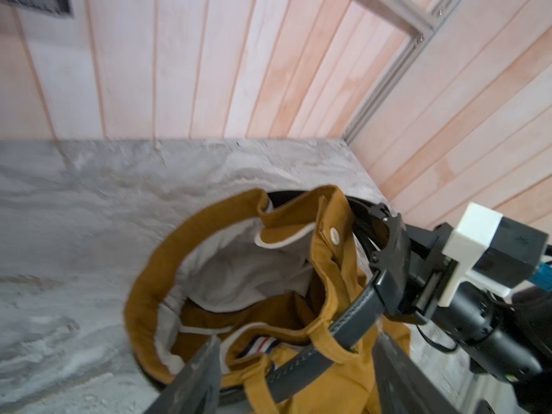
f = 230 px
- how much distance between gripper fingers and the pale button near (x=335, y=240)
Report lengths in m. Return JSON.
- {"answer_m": 0.116}
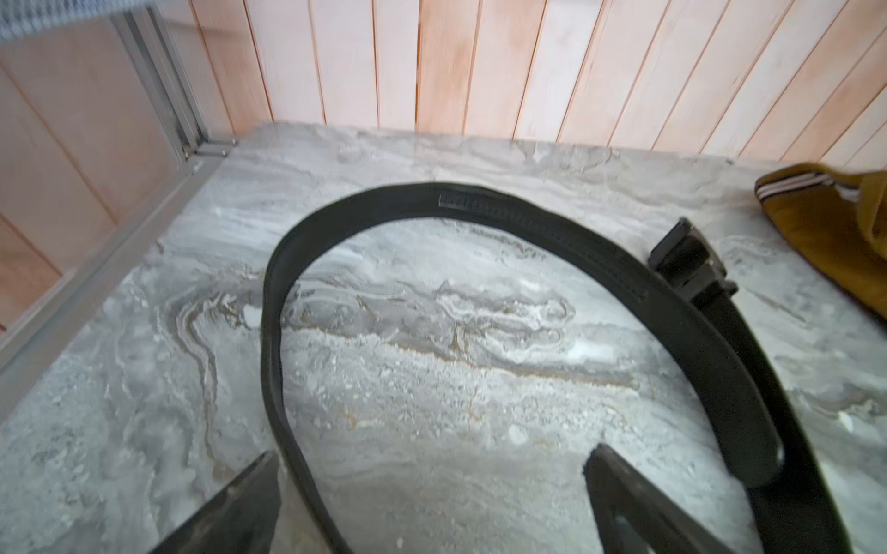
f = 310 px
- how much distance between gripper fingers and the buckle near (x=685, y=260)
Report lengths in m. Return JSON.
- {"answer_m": 0.251}
